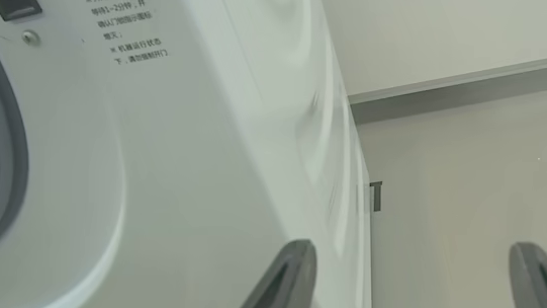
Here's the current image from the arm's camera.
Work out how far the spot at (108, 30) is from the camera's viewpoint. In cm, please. 30.0 cm
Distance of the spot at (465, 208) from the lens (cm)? 76.5 cm
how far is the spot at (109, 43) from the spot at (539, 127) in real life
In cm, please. 83.1 cm
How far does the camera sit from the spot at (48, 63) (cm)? 33.7 cm
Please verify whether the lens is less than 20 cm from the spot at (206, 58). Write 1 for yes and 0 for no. 0
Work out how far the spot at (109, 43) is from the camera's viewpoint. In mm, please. 304 mm
